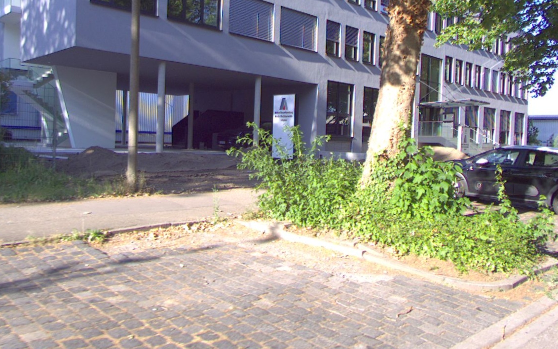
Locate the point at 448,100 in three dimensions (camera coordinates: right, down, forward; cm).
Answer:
(1175, -499, 3562)

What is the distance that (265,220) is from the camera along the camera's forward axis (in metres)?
7.46

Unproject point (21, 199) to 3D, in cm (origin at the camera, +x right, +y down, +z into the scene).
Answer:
(-440, 42, 798)

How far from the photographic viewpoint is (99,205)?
800 cm

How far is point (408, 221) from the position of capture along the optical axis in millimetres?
6545

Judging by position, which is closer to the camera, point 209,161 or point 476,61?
point 209,161

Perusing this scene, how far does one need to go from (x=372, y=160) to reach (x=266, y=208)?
6.02 feet

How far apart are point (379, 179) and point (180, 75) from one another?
20.3 m

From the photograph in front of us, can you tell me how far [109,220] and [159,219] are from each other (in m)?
0.75

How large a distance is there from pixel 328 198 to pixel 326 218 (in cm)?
31

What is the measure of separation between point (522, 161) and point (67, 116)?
746 inches

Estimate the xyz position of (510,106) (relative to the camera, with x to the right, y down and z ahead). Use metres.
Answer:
(21.00, -6.04, 47.14)

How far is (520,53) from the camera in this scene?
71.6ft

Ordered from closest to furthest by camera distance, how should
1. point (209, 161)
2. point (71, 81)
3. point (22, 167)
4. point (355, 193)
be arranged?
point (355, 193)
point (22, 167)
point (209, 161)
point (71, 81)

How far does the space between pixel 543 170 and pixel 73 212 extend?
32.7ft

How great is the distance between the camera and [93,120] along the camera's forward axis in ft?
76.6

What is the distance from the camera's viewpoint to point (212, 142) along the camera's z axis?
31272 mm

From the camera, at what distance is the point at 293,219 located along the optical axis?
738 cm

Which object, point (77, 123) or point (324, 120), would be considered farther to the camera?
point (324, 120)

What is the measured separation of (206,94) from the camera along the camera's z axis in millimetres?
33834

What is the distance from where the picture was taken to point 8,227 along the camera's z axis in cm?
612

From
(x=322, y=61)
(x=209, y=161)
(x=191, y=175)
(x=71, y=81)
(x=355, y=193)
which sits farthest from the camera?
(x=322, y=61)

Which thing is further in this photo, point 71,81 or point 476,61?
point 476,61
